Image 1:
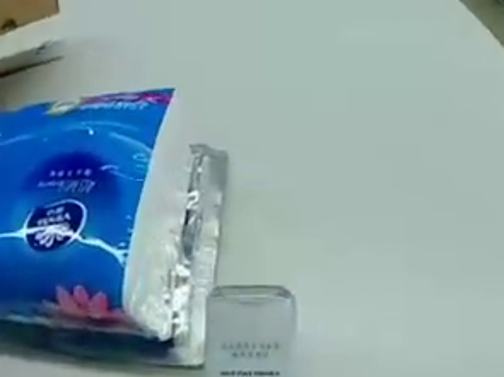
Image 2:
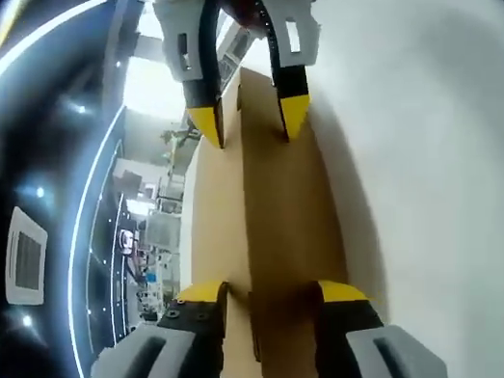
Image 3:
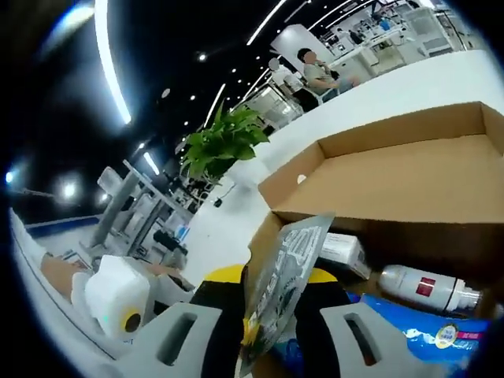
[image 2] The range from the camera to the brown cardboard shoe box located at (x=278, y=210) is 0.136 m.
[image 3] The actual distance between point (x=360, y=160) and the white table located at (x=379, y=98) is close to 0.367 m.
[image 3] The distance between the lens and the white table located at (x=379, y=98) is 0.359 m.
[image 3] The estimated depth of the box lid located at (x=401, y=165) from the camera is 0.127 m.
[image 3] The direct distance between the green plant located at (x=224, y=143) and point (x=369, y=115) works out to 0.464 m.
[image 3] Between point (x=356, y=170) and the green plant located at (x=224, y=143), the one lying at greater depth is the green plant located at (x=224, y=143).
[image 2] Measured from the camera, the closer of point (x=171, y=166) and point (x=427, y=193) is point (x=427, y=193).
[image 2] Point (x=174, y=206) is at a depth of 3.876 m.
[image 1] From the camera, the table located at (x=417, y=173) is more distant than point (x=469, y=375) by 0.073 m.
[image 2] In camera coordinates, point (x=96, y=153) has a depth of 4.023 m.
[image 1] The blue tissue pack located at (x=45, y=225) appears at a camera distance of 0.102 m.
